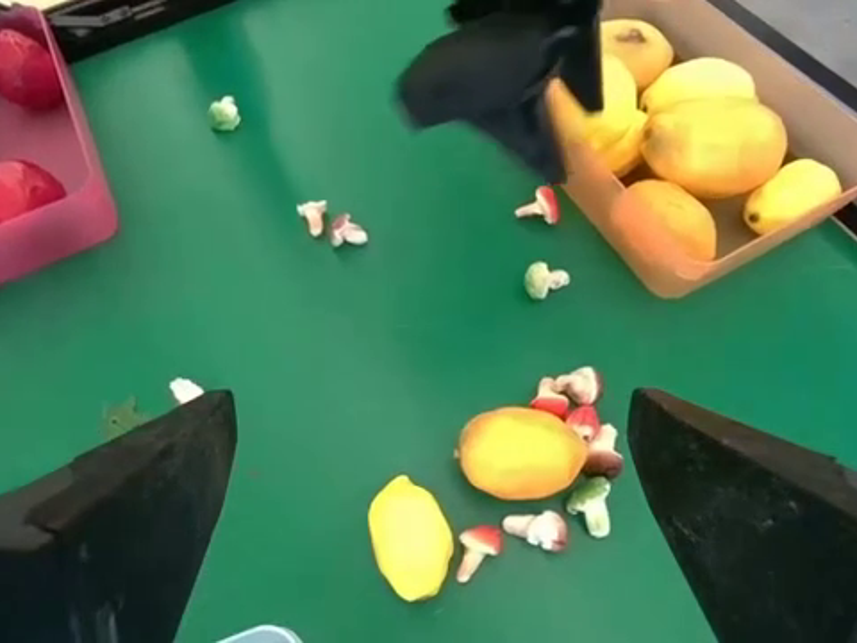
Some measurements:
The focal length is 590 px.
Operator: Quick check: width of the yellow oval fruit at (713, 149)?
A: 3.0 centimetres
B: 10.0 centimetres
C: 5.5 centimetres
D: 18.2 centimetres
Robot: B
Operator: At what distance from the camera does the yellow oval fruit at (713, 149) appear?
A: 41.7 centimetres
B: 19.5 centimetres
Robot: A
